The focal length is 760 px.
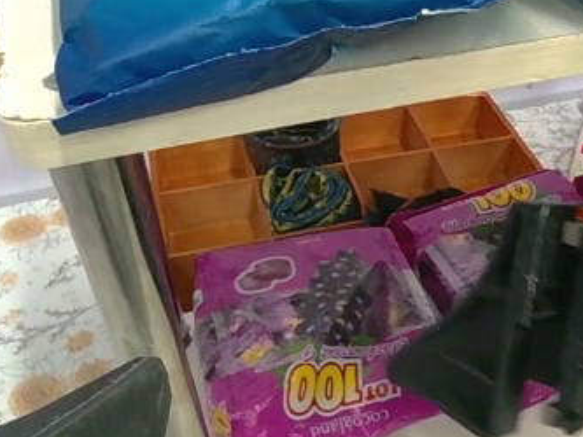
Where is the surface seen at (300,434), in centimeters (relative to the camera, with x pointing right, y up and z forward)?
(0.5, -11.3, 38.9)

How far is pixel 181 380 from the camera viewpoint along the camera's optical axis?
11.97 inches

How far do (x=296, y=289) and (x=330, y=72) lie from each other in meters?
0.24

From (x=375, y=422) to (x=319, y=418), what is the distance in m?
0.03

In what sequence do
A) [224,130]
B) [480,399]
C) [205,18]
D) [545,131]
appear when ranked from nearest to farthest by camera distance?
[205,18] < [224,130] < [480,399] < [545,131]

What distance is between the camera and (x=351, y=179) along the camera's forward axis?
66.9cm

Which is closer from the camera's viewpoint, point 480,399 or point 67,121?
point 67,121

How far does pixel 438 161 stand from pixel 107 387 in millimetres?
604

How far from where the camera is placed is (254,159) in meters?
0.70

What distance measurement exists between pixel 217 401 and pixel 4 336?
0.29 m

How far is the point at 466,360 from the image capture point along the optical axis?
12.51 inches

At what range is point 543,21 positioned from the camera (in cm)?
23.8

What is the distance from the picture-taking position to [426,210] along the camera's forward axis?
0.51 metres

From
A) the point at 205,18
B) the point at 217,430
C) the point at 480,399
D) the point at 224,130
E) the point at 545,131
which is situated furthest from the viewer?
the point at 545,131

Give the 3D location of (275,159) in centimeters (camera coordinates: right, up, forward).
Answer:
(-1.1, 5.1, 67.9)

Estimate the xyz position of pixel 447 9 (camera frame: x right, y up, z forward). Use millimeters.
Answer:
(41, 54, 195)

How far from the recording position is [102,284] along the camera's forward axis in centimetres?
26.3

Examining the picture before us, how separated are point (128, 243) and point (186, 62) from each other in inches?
3.12

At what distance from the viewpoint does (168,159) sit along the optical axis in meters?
0.74

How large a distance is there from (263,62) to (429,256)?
302 millimetres

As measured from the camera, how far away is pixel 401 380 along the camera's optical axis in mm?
349

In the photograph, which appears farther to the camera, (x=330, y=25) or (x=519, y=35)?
(x=519, y=35)
